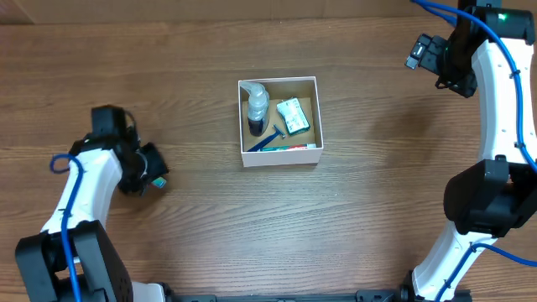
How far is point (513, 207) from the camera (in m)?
0.503
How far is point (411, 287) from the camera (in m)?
0.693
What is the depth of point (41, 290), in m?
0.423
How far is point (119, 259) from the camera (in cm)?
47.4
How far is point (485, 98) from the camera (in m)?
0.523
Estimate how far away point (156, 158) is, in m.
0.782
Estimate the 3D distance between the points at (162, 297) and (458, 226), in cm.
49.7
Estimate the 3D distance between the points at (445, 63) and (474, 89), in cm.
9.9
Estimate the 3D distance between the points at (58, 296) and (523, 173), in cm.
58.5
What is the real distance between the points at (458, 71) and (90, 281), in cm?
65.4
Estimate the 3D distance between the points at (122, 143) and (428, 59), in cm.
56.6
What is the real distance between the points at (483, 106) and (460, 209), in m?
0.145
